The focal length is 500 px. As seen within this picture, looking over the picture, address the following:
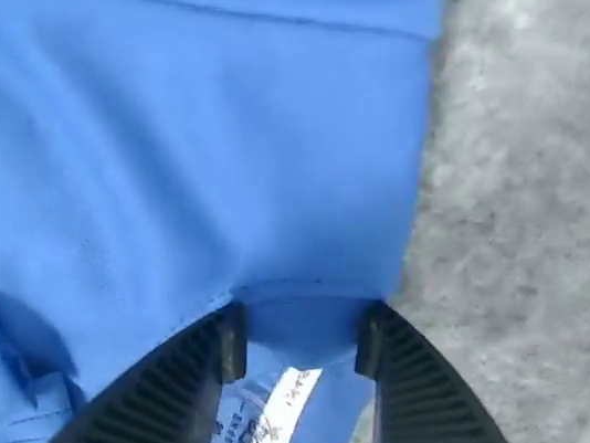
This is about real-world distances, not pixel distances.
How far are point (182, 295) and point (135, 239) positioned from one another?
0.75 inches

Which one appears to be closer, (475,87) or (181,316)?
(475,87)

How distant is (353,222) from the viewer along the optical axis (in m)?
0.118

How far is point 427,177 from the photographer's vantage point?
0.114m

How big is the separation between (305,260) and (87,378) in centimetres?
7.1

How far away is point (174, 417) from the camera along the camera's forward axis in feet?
0.300

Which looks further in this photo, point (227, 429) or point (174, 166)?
point (227, 429)

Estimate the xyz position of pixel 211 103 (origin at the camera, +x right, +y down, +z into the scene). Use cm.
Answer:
(-1.9, -2.7, 11.5)

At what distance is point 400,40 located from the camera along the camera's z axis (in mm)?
101

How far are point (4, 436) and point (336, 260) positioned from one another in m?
0.109

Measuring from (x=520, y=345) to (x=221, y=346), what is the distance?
0.079 metres

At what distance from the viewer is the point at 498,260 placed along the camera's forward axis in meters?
0.123

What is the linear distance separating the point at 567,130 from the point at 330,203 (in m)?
0.053

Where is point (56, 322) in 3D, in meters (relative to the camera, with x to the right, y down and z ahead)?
(-0.064, 0.027, 0.132)

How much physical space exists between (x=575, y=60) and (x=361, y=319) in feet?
0.239

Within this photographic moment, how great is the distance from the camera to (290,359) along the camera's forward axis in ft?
0.418

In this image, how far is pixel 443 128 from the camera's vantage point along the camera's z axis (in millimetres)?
110

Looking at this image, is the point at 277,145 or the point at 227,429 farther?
the point at 227,429

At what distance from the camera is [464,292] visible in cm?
12.7

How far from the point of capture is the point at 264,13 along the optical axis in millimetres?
105

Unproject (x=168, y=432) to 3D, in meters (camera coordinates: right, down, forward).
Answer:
(-0.023, 0.038, 0.088)
